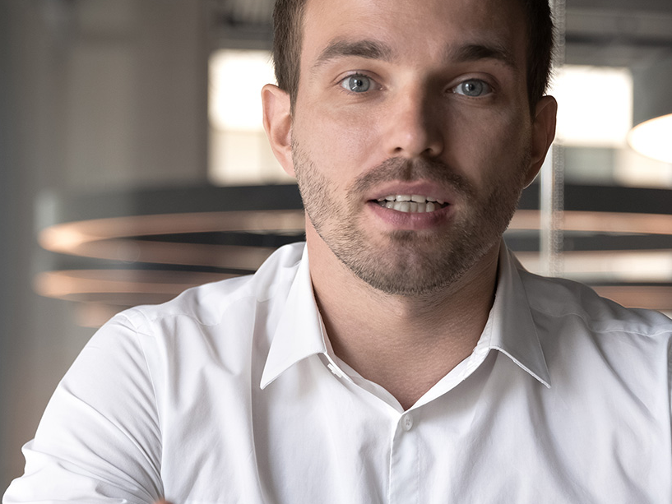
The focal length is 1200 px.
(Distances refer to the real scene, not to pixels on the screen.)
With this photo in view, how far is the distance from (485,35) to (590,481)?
0.54m

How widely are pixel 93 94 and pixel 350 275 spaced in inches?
77.7

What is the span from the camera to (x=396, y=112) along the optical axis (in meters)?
1.37

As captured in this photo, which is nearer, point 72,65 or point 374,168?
point 374,168

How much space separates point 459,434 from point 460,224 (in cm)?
25

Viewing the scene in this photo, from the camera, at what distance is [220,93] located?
3.22 meters

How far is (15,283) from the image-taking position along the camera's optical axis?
320cm

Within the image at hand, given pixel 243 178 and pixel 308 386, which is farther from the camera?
pixel 243 178

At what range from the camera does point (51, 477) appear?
1.29m

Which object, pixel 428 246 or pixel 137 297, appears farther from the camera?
pixel 137 297

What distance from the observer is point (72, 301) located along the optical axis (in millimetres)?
3202

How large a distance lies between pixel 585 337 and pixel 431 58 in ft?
1.32

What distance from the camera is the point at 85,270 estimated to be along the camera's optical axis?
3.22 meters

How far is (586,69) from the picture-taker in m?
3.39

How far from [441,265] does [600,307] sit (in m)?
0.29

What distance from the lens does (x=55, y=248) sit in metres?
3.25

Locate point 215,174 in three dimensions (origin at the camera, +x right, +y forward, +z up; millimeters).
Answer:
(-330, 3261, 210)

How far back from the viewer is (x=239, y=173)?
3.25 meters

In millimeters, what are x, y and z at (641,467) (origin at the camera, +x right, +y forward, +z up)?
(358, 1403, -253)

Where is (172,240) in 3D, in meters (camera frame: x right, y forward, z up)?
(-0.44, 3.20, 0.03)

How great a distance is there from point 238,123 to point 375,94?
73.2 inches
